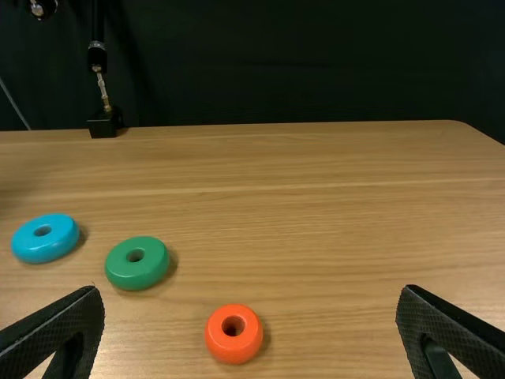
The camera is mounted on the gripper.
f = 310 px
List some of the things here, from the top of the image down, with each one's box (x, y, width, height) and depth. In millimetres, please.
- blue ring: [11, 214, 69, 50]; 308 mm
- green ring: [105, 236, 65, 55]; 277 mm
- red ring: [205, 304, 58, 60]; 212 mm

